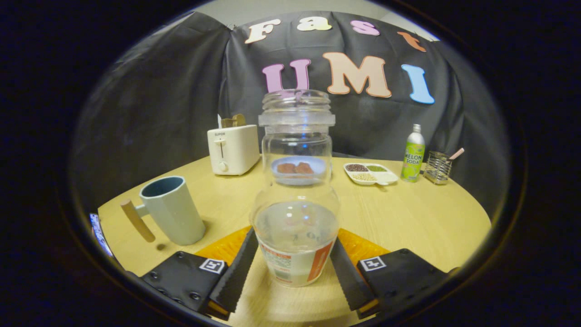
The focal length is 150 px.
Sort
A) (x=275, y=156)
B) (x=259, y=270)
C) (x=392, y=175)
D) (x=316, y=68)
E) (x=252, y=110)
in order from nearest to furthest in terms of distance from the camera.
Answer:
1. (x=275, y=156)
2. (x=259, y=270)
3. (x=392, y=175)
4. (x=316, y=68)
5. (x=252, y=110)

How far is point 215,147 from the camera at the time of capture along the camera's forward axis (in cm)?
42.5

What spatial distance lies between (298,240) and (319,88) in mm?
856

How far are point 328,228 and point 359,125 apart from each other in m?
0.783

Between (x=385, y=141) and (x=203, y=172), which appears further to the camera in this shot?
(x=385, y=141)

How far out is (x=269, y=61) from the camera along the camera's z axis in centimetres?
71.3

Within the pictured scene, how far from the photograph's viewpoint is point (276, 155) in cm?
8.0

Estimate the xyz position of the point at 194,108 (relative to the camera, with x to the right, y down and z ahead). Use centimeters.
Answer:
(-62.2, -43.5, 70.6)

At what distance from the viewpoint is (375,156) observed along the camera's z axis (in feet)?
2.461

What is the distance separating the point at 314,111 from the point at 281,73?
0.917 meters

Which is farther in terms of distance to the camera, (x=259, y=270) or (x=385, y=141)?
(x=385, y=141)

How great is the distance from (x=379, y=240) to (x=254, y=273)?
186 millimetres

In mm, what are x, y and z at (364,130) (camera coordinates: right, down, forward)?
(386, -241, 721)

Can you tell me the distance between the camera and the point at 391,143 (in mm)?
686

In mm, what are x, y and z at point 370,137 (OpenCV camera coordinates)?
(423, -197, 723)

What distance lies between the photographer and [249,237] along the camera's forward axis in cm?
11.3

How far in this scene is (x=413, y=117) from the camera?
1.885ft

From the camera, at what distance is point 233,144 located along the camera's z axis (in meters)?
0.422

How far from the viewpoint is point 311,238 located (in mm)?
83

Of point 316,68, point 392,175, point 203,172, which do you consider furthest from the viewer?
point 316,68

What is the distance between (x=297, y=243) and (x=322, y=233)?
0.058 feet

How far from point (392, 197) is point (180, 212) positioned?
403 millimetres
